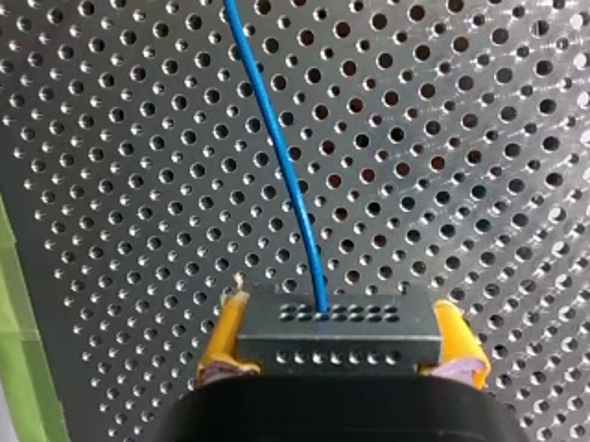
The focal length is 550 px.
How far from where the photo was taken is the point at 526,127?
29.8 cm

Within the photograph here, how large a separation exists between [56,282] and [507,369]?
0.296 metres

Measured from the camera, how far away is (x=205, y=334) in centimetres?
36.7

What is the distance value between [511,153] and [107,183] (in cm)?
24.3

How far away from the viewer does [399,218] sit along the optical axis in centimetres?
32.2

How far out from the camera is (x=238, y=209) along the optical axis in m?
0.340

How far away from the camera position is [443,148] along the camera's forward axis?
1.008ft

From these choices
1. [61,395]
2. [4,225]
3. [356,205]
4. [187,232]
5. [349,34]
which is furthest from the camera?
[61,395]

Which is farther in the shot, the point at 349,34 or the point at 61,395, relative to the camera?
the point at 61,395

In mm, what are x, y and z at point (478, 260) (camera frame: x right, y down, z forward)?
(108, 23, 319)

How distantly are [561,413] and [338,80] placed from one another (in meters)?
0.245

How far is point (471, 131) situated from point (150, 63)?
18.6 cm

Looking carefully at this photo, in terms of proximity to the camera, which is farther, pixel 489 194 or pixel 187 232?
pixel 187 232

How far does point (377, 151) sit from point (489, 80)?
0.071 meters

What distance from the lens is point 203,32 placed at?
0.317 metres

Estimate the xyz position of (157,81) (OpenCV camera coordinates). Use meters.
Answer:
(-0.079, -0.080, 0.330)

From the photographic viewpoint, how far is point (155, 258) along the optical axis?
0.360 meters

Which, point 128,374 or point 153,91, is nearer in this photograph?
point 153,91

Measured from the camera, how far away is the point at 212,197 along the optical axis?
342mm

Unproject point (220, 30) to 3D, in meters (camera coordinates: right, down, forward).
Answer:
(-0.041, -0.106, 0.315)

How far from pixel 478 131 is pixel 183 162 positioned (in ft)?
0.566

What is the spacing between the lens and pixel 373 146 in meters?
0.315

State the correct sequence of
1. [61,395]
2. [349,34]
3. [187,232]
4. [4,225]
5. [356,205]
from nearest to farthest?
[349,34]
[356,205]
[187,232]
[4,225]
[61,395]
